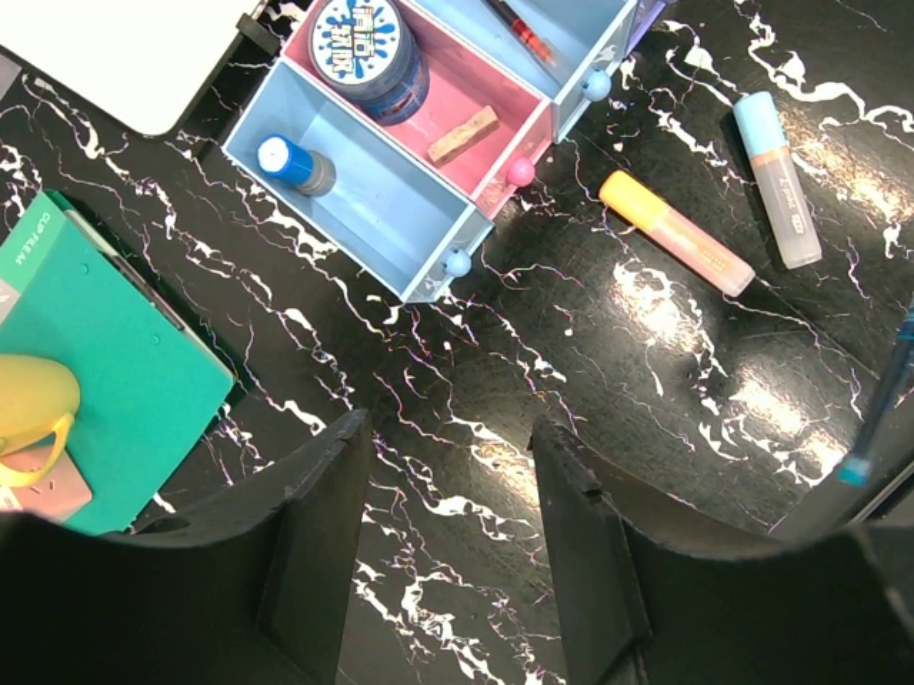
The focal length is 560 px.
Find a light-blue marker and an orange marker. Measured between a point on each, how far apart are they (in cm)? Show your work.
Light-blue marker: pixel (779, 177), depth ≈ 36.3 cm
Orange marker: pixel (674, 233), depth ≈ 37.5 cm
Difference across the image ≈ 7.3 cm
Depth difference = 37.5 - 36.3 = 1.2 cm
Total distance = √(difference across the image² + depth difference²) = √(7.3² + 1.2²) = 7.4 cm
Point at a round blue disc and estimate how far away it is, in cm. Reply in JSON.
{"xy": [369, 49], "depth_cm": 34.9}
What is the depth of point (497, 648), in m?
0.42
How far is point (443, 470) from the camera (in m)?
0.42
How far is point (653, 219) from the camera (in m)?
0.38
